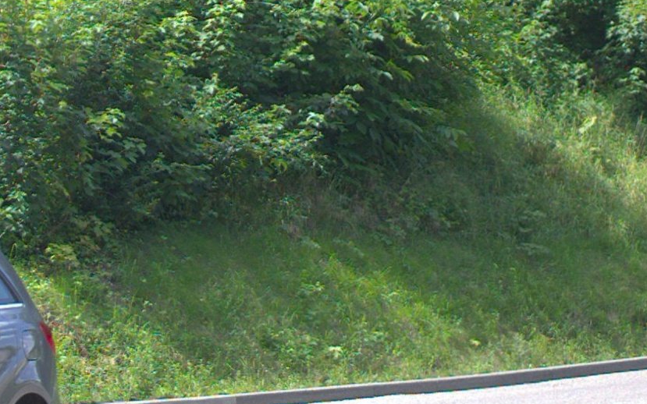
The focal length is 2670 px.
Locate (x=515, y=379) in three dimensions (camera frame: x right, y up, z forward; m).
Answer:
(1.76, -1.62, 24.69)

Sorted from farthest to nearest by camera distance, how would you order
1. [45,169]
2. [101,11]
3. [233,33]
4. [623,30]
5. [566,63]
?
[623,30], [566,63], [233,33], [101,11], [45,169]

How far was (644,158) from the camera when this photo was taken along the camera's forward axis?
34.4 meters

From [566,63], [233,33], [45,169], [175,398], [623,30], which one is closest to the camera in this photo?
[175,398]

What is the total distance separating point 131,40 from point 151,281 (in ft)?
8.62

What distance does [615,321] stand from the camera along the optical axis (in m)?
29.3

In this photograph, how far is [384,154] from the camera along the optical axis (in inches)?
1127

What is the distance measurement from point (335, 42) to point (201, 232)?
348 centimetres

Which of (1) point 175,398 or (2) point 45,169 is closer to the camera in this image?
(1) point 175,398

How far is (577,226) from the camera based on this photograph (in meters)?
31.0

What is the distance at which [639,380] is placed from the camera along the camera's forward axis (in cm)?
2457

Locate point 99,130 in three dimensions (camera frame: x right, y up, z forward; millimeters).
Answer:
(-1987, 628, 23669)

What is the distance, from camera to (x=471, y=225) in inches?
1159

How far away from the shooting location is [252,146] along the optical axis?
25930 millimetres

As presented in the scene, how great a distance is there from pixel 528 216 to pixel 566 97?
4.69 metres

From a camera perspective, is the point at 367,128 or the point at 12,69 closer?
the point at 12,69

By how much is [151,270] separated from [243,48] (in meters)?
4.03

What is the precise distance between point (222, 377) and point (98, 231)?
2.95 meters

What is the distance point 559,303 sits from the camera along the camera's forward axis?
28865 millimetres

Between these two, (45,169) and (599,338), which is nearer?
(45,169)

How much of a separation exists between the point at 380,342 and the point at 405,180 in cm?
387

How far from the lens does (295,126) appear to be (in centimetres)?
2642

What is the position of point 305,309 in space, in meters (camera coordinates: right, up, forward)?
(-0.17, -1.00, 25.08)
